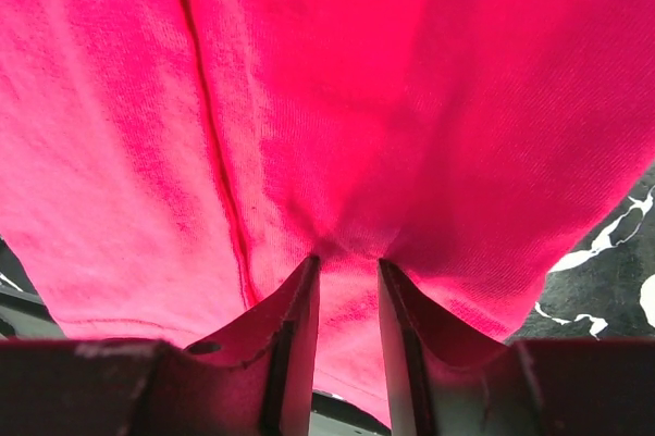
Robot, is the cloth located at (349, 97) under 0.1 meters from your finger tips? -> yep
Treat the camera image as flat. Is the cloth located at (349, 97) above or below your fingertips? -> above
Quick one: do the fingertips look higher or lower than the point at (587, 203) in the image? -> lower
